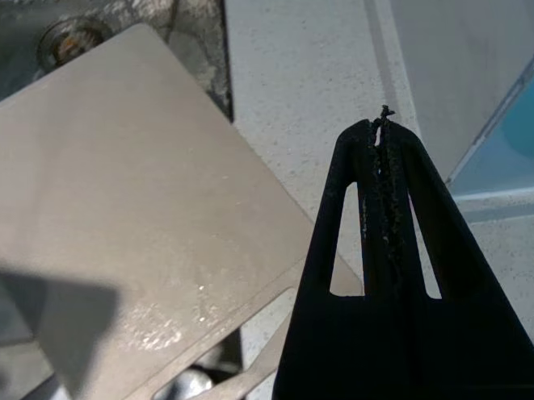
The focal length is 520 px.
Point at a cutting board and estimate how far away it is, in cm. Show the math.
Pixel: (140, 226)
Edge pixels: (22, 312), (267, 168)
Span in pixels = √((267 - 22)² + (312 - 168)²) = 284 px
Real span ≈ 24.6 cm
Distance from the camera = focal length · real span / span in pixels = 520 · 24.6 / 284 = 45.0 cm
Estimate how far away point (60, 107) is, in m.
0.52
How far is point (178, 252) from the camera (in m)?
0.47
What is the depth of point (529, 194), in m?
0.47
